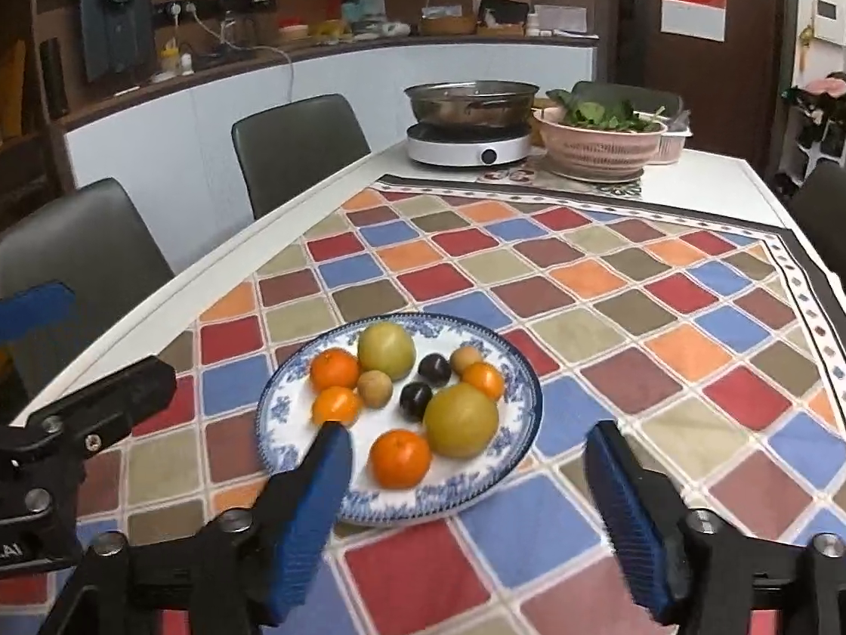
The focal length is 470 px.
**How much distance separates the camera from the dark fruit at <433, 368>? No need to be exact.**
36 cm

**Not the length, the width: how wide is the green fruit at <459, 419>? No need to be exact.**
5 cm

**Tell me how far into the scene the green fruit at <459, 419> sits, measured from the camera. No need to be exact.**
29 cm

